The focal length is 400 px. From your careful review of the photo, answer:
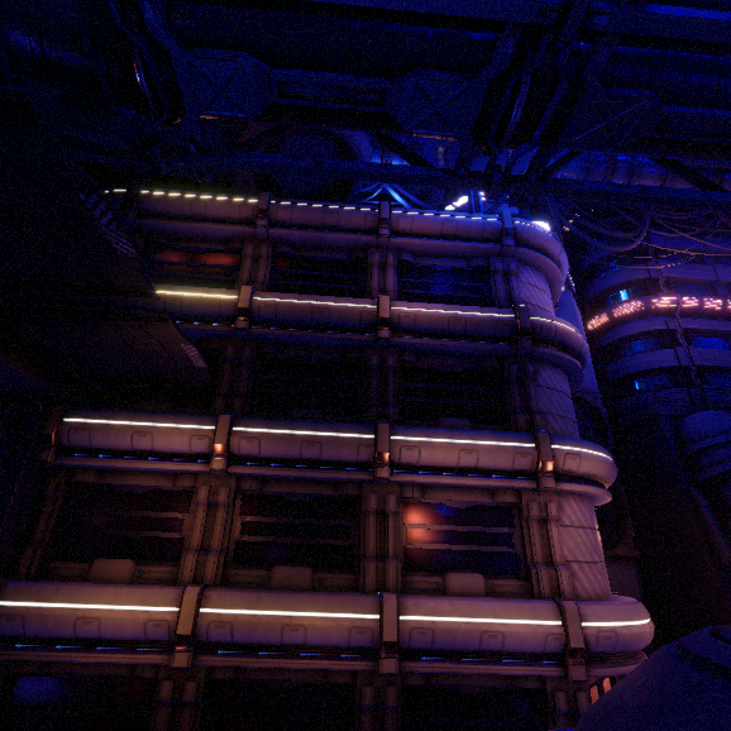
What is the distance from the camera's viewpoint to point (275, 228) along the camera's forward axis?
1584 cm

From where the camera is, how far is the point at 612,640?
10.8 meters

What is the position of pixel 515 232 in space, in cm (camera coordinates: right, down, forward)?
(606, -542, 1663)

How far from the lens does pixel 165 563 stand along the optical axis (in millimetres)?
11398

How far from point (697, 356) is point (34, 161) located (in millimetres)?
36415

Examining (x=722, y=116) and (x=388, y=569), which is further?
(x=388, y=569)

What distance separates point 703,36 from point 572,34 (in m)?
1.43

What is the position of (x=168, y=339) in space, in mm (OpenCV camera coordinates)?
(-4731, -622, 9559)

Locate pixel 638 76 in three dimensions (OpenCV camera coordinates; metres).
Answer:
(3.65, -3.89, 5.55)

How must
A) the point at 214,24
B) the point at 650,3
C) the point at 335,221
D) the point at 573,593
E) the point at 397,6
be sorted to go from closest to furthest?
the point at 397,6 < the point at 650,3 < the point at 214,24 < the point at 573,593 < the point at 335,221

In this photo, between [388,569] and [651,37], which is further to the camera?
[388,569]

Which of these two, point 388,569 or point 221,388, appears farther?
point 221,388

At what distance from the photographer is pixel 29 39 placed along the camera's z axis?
495 cm

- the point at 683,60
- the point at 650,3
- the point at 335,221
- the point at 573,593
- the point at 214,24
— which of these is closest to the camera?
the point at 650,3

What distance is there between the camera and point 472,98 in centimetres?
508

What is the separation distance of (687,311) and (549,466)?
88.7ft

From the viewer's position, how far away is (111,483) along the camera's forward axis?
39.8 ft

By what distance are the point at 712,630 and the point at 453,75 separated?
6.09m

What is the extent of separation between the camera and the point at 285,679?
34.7 ft

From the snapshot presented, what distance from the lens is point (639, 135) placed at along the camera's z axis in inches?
220

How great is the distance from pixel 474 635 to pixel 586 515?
573cm

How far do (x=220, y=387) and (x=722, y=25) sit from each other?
13.2 m

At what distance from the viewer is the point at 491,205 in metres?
29.8
